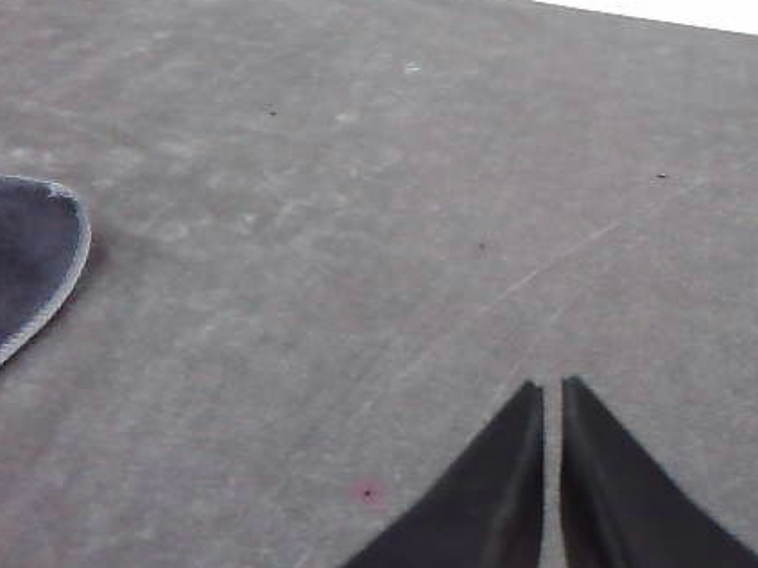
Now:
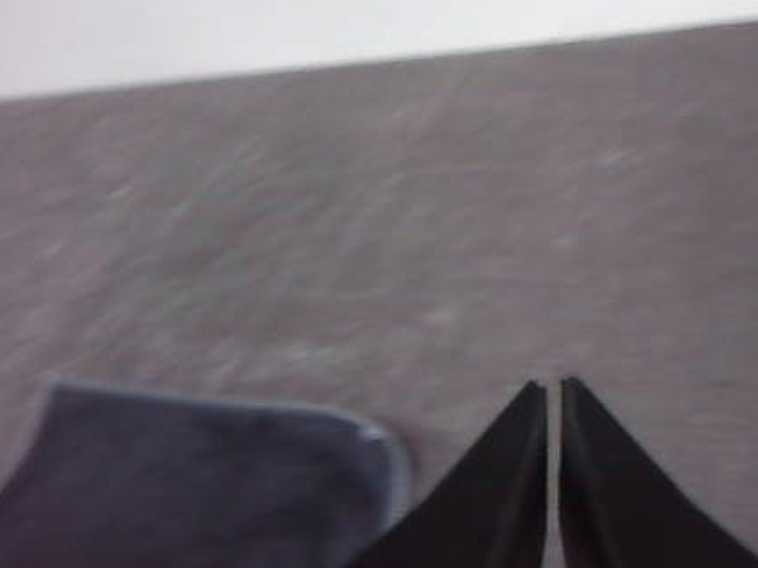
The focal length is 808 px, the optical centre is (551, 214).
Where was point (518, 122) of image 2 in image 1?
[320, 23]
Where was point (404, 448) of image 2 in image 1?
[91, 241]
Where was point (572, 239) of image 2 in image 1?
[353, 116]
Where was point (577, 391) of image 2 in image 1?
on the gripper
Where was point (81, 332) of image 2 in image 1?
out of view
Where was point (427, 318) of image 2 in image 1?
[162, 146]
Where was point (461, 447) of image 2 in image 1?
[168, 254]
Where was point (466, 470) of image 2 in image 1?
on the gripper
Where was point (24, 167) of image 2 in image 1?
out of view
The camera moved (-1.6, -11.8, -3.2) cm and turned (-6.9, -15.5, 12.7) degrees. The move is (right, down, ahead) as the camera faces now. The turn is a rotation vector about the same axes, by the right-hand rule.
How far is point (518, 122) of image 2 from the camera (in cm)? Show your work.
Match in image 1: (320, 23)
Lens distortion: small
Without the rotation = (320, 23) rotated by (6.9, 15.5, -12.7) degrees = (493, -40)
Parallax in y = -40 - 122 = -162 px
Pixels from centre = -40 - 214 = -254 px
Depth = (focal length * move down - pixels from centre * move ahead) / parallax = (808 * (-11.8) - (-254) * (-3.2)) / (-162) = (-9534.4 - 812.8) / (-162) = -10347.2 / (-162) = 63.9 cm
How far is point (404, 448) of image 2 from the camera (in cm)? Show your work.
Match in image 1: (91, 241)
Lens distortion: small
Without the rotation = (91, 241) rotated by (6.9, 15.5, -12.7) degrees = (352, 213)
Parallax in y = 213 - 448 = -235 px
Pixels from centre = 213 - 214 = -1 px
Depth = (focal length * move down - pixels from centre * move ahead) / parallax = (808 * (-11.8) - (-1) * (-3.2)) / (-235) = (-9534.4 - 3.2) / (-235) = -9537.6 / (-235) = 40.6 cm
